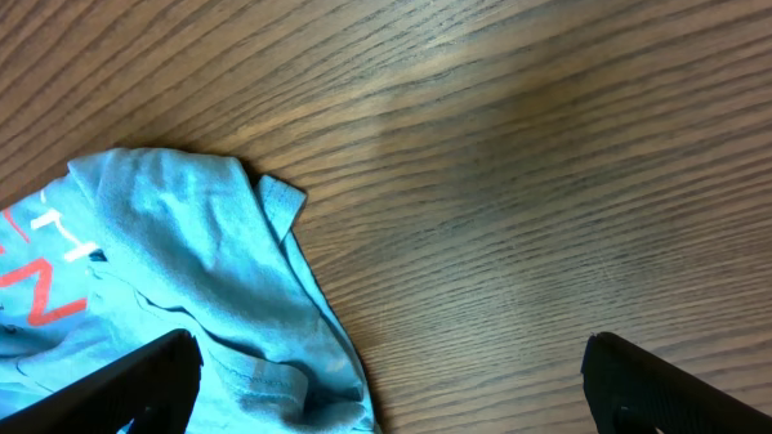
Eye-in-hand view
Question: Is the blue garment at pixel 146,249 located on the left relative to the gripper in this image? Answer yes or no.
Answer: Yes.

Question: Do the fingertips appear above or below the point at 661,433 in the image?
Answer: Above.

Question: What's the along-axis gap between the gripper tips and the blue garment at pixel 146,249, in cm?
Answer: 8.1 centimeters.

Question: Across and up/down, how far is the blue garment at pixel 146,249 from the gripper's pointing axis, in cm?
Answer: Left 10.5 centimeters and down 2.2 centimeters.

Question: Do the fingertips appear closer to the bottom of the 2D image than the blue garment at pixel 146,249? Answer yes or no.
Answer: Yes.

